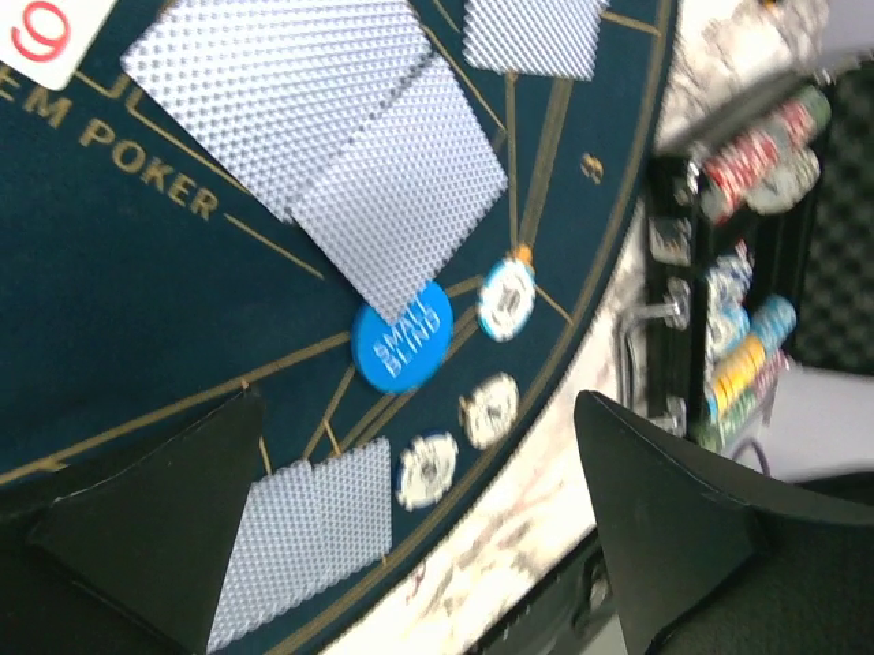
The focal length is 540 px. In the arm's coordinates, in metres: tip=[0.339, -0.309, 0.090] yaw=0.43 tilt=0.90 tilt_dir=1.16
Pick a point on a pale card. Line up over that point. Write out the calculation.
Pale card: at (47, 34)
Spot straight below the gripper: (296, 342)
Gap right in the picture ~ -0.059 m
Gap up in the picture ~ 0.093 m
Picture right, in the arm's axes = (cos(yaw), sin(yaw)) = (cos(0.43), sin(0.43)) = (0.909, 0.417)
Picture up, in the arm's axes = (-sin(yaw), cos(yaw)) = (-0.417, 0.909)
Move = gap right * picture right + gap up * picture up = -0.059 * (0.909, 0.417) + 0.093 * (-0.417, 0.909) = (-0.092, 0.060) m
Target = tip + move = (0.339, -0.309) + (-0.092, 0.060) = (0.247, -0.249) m
Length of the move = sqrt((-0.092)**2 + 0.060**2) = 0.110 m
Already lined up (within 0.02 m)? 0.110 >= 0.02, so no
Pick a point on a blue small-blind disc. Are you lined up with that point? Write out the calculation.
Blue small-blind disc: at (396, 355)
Spot straight below the gripper: (296, 342)
Gap right in the picture ~ 0.043 m
Gap up in the picture ~ -0.015 m
Picture right, in the arm's axes = (cos(yaw), sin(yaw)) = (cos(0.43), sin(0.43)) = (0.909, 0.417)
Picture up, in the arm's axes = (-sin(yaw), cos(yaw)) = (-0.417, 0.909)
Move = gap right * picture right + gap up * picture up = 0.043 * (0.909, 0.417) + (-0.015) * (-0.417, 0.909) = (0.045, 0.004) m
Target = tip + move = (0.339, -0.309) + (0.045, 0.004) = (0.384, -0.305) m
Length of the move = sqrt(0.045**2 + 0.004**2) = 0.045 m
Lined up (within 0.02 m)? 0.045 >= 0.02, so no
